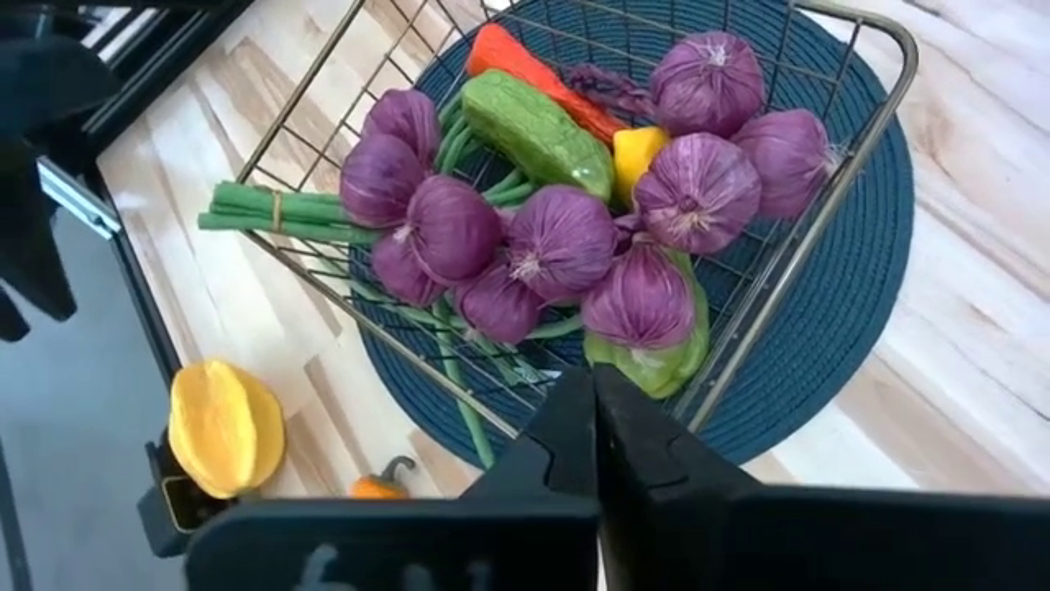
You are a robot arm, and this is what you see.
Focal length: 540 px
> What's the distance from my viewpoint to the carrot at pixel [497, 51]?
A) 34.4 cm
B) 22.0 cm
A
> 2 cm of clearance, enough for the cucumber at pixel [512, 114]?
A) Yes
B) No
B
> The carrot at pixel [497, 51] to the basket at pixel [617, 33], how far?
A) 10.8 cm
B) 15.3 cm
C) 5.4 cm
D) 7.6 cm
A
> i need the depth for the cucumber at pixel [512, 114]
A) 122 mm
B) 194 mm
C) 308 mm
C
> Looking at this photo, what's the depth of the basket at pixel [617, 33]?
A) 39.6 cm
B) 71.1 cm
A
